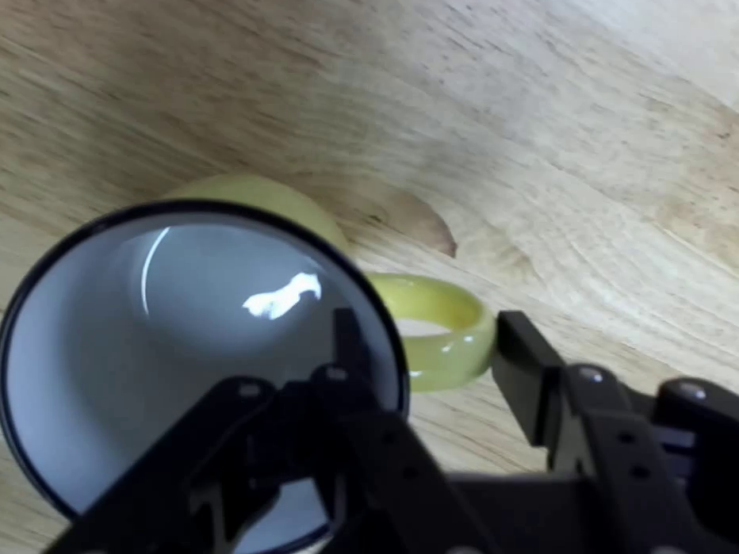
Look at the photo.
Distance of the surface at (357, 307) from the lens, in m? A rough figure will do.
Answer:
0.15 meters
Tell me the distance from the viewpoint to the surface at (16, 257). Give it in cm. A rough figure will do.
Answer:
21 centimeters
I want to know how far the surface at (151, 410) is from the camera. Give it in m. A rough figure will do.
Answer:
0.18 meters
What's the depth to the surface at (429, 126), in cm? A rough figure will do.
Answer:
23 centimeters
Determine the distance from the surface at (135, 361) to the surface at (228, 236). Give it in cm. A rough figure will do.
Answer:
5 centimeters
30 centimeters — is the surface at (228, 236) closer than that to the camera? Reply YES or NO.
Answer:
YES
